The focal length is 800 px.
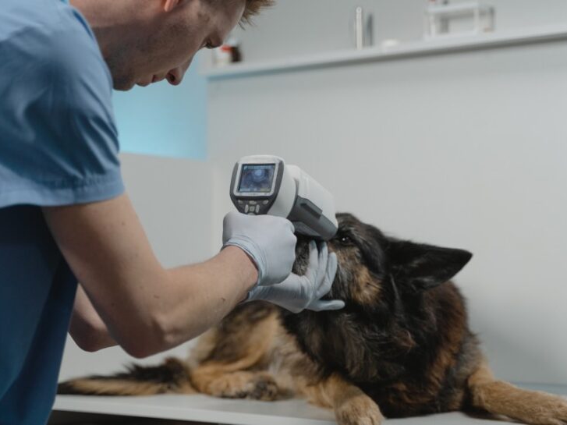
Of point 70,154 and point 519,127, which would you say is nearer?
point 70,154

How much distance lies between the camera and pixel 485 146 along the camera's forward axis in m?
2.54

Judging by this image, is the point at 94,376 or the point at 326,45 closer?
the point at 94,376

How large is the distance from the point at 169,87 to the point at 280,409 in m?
1.61

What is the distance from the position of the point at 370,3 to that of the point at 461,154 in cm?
63

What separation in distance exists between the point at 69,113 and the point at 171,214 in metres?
1.95

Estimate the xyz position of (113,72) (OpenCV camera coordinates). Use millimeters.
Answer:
(-251, -207, 1175)

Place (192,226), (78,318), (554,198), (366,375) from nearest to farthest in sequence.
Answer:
1. (78,318)
2. (366,375)
3. (554,198)
4. (192,226)

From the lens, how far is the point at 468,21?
8.45 ft

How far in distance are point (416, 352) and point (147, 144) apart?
1667 millimetres

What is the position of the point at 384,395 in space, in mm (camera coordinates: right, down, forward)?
(255, 461, 2009)

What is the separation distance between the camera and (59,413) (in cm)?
235

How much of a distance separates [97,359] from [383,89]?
130 cm

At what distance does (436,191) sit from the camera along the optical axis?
8.54ft

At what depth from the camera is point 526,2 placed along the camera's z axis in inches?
99.7

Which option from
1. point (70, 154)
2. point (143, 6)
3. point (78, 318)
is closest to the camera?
point (70, 154)

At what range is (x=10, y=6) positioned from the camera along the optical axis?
92cm

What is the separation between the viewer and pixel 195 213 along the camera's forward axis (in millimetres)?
2939

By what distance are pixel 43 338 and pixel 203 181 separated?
74.9 inches

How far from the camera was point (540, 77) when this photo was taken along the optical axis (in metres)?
2.47

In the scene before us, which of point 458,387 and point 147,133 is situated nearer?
point 458,387

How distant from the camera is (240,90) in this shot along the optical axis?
9.73ft

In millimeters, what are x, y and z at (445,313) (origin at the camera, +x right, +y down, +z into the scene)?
(432, 268, 2131)
